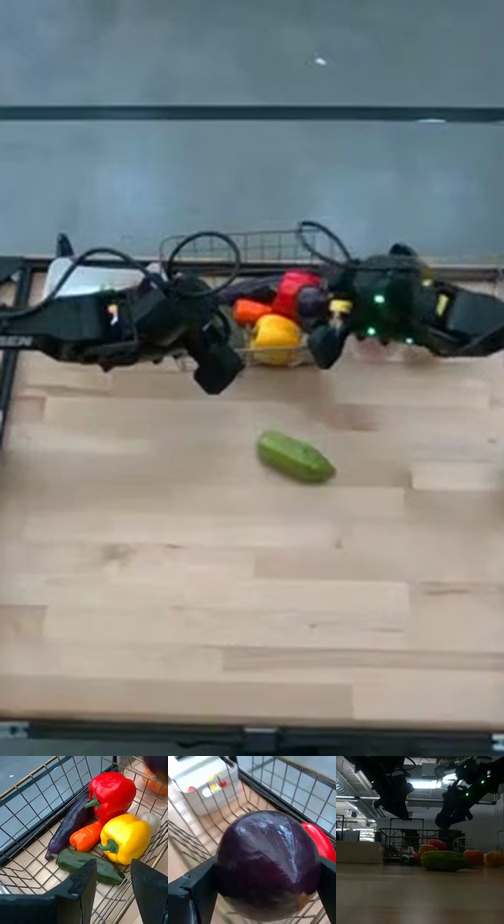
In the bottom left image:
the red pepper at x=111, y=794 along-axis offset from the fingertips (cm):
15.9
